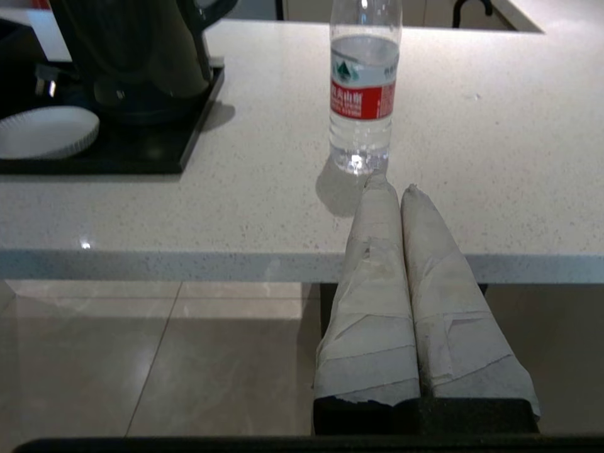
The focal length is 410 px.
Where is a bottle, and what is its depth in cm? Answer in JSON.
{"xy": [366, 19], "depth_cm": 31.0}
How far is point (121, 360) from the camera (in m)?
1.16
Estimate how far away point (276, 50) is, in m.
0.63
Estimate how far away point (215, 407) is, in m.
1.08
